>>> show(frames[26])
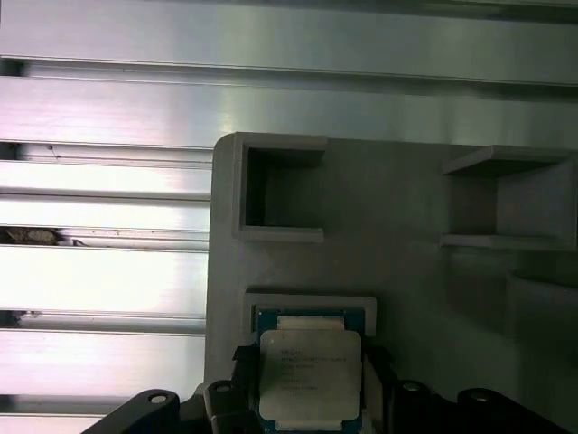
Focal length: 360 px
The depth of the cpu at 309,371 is 14.3 cm.
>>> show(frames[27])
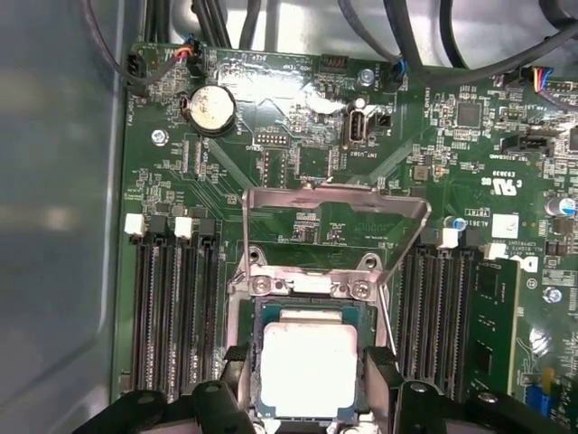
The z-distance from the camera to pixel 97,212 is 15.2 cm.
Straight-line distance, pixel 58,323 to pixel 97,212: 4.7 cm.
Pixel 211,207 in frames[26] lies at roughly 16.3 cm from the camera.
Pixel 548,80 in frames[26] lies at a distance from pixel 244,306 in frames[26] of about 18.2 cm.
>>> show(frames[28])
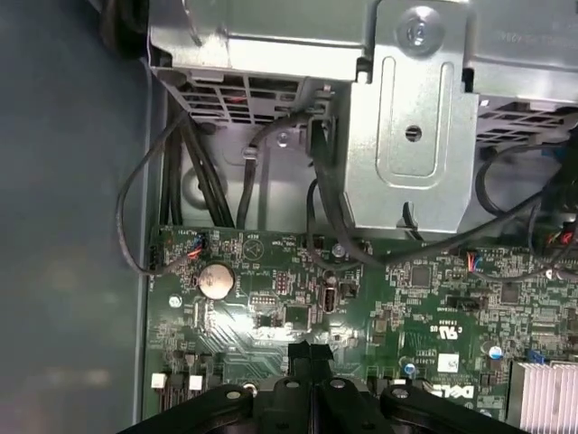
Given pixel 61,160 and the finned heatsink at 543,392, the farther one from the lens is the finned heatsink at 543,392.
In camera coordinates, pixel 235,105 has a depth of 17.7 cm.
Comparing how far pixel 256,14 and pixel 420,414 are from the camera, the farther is pixel 256,14.
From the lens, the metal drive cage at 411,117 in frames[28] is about 13.1 cm away.
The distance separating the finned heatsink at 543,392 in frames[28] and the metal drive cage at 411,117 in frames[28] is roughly 20.3 cm.
